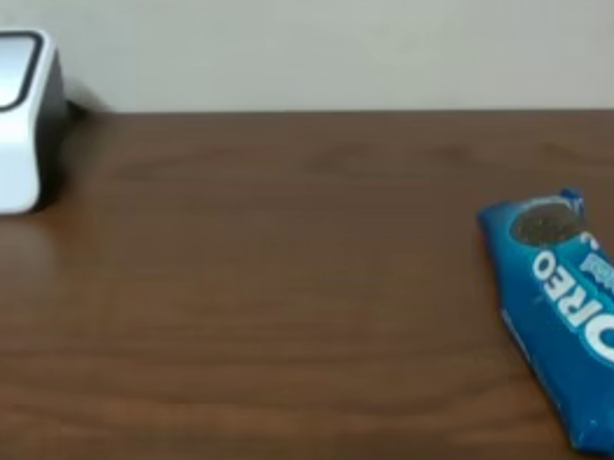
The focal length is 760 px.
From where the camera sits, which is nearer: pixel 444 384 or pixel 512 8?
pixel 444 384

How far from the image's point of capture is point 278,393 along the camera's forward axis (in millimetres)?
345

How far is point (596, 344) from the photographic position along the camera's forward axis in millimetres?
327

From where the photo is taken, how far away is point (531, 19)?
0.578 metres

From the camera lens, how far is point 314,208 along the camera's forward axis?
0.486 m

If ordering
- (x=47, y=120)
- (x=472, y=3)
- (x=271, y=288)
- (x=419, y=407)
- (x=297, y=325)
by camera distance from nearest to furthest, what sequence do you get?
(x=419, y=407) < (x=297, y=325) < (x=271, y=288) < (x=47, y=120) < (x=472, y=3)

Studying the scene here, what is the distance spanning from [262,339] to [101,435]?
0.092 meters

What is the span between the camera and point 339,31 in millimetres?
585

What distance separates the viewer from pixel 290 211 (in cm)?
48.3

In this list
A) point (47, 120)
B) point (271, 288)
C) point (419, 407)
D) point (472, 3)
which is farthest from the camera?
point (472, 3)

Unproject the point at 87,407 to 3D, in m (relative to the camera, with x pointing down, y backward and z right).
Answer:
(0.079, -0.336, -0.098)

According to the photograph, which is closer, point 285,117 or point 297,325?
point 297,325

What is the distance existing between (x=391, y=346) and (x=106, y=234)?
0.635ft

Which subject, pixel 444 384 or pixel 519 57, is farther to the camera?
pixel 519 57

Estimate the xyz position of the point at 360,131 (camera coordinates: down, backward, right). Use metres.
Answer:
(-0.075, -0.584, 0.041)

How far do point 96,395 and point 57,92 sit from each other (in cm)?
26.4

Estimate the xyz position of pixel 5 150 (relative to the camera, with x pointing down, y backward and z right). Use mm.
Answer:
(-49, -459, -186)

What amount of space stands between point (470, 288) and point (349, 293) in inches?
2.57

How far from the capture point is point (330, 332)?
1.247ft

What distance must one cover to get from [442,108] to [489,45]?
0.200ft

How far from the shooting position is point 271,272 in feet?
1.400

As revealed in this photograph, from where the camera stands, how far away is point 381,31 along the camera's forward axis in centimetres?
58.5

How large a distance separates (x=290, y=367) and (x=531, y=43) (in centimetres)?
35.9
